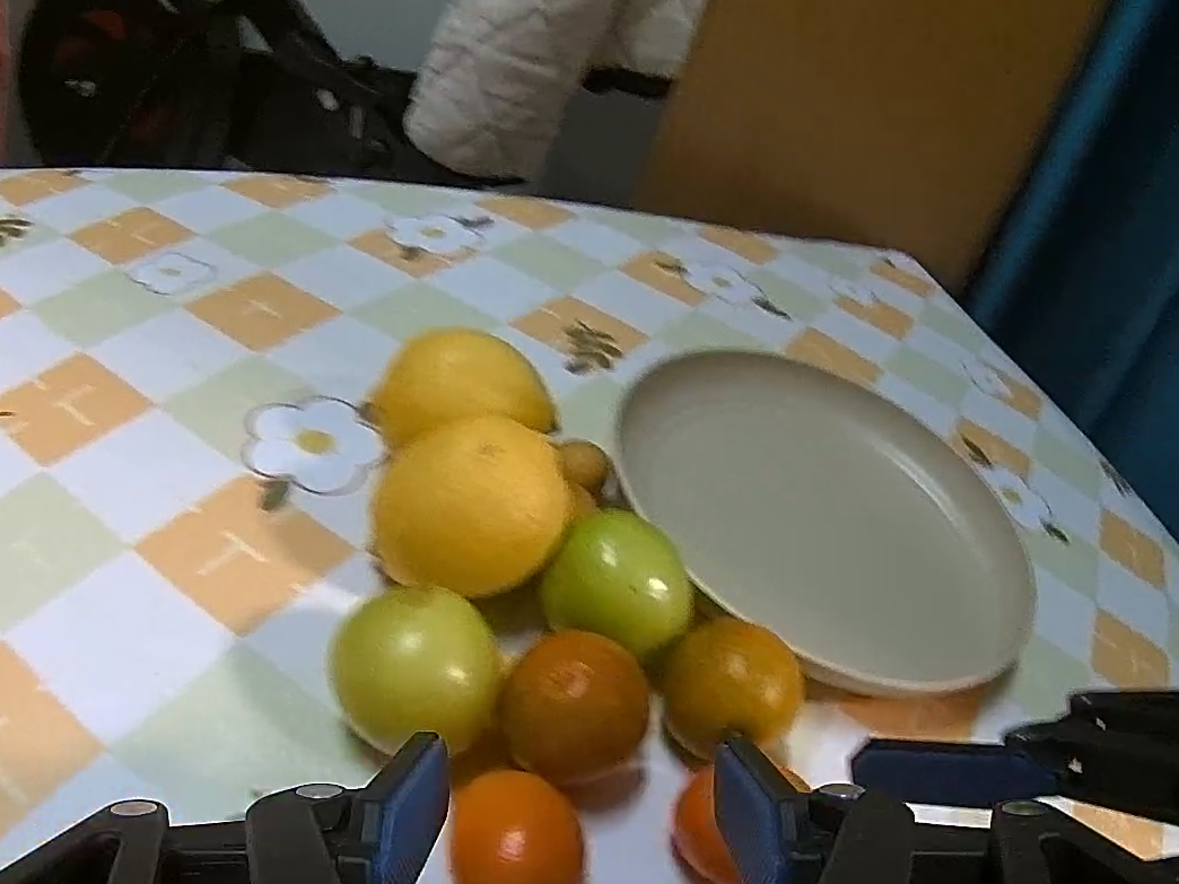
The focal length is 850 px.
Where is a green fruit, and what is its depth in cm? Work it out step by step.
Pixel: (619, 583)
Opposite edges: (556, 557), (691, 605)
Apparent size = sqrt((691 - 556)^2 + (605 - 557)^2) = 143 px
True size ≈ 4.4 cm
Depth = focal length * true size / apparent size = 850 * 4.4 / 143 = 26.2 cm
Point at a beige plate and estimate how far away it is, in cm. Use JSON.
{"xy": [808, 501], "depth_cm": 36.0}
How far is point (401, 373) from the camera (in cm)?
28.3
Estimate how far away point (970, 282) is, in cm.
70.4
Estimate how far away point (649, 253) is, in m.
0.510
